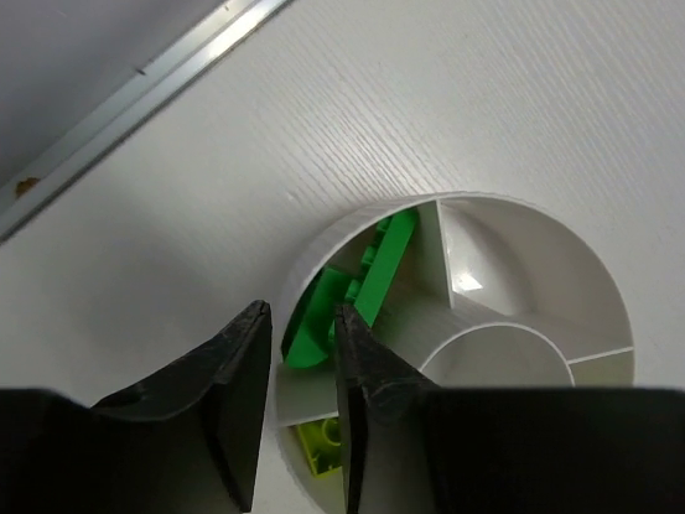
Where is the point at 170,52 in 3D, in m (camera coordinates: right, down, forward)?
(-0.097, -0.115, 0.268)

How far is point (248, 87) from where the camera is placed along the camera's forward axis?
0.252m

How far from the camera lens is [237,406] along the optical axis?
96 mm

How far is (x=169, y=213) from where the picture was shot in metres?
0.252

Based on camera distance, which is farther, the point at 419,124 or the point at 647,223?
the point at 647,223

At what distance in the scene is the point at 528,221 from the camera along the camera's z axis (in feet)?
0.658

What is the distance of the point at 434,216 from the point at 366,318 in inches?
1.83

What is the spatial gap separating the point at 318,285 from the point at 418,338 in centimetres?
5.1

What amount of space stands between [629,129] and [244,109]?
22.4 cm

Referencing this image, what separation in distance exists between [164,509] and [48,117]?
257 mm

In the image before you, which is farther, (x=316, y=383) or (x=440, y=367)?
(x=440, y=367)

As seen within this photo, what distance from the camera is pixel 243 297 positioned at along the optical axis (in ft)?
0.866

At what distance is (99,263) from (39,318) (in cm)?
4.4

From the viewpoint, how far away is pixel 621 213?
298 mm

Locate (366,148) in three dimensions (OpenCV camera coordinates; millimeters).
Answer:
(13, -59, 267)

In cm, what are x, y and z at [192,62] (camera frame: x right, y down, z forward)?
(-8.3, -10.7, 26.4)

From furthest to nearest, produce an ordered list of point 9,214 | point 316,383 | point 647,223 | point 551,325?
point 647,223 > point 9,214 > point 551,325 > point 316,383

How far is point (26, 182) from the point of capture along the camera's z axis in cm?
26.7

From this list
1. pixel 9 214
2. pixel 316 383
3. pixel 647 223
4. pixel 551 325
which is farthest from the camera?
pixel 647 223

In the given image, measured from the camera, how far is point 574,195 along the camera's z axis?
29.1cm

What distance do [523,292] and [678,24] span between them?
0.185 metres

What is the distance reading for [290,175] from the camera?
261mm

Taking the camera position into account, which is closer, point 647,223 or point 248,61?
point 248,61
